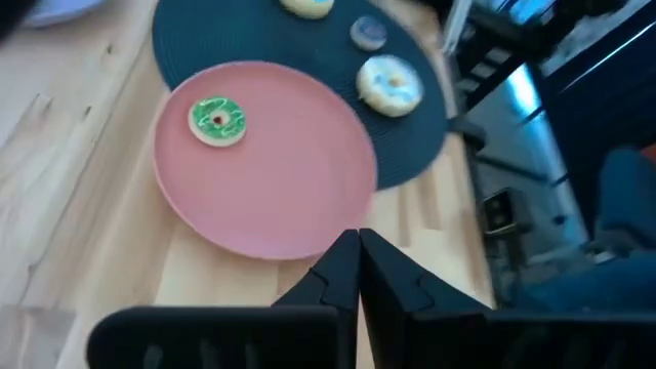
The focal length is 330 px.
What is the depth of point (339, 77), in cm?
42.2
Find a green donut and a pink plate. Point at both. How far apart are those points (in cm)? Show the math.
Green donut: at (217, 121), depth: about 29.6 cm
Pink plate: at (270, 194), depth: about 30.0 cm
Offset across the image: about 8.0 cm
Depth offset = 30.0 - 29.6 = 0.4 cm
Total distance = sqrt(offset across the image^2 + depth offset^2) = sqrt(8.0^2 + 0.4^2) = 8.0 cm
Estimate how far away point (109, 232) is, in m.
0.245
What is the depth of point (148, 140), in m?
0.289
